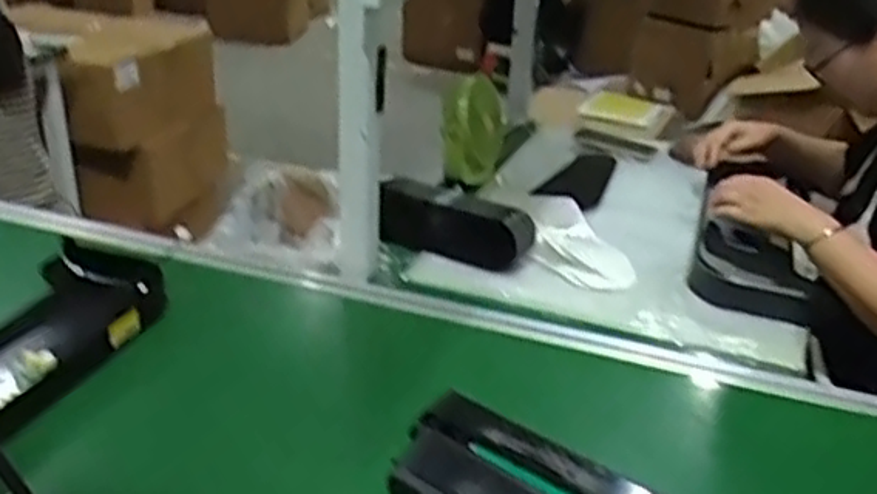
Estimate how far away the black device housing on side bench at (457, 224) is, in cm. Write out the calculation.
Edge pixels: (380, 205), (532, 245)
True size ≈ 22.2 cm
Apparent size = √((532 - 380)² + (245 - 205)²) = 157 px
Focal length ≈ 890 px
Distance from the camera = focal length × true size / apparent size = 890 × 22.2 / 157 = 125.8 cm
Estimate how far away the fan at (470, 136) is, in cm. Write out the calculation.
Edge pixels: (474, 73), (474, 188)
True size ≈ 19.8 cm
Apparent size = 188 - 73 = 115 px
Distance from the camera = focal length × true size / apparent size = 890 × 19.8 / 115 = 153.2 cm
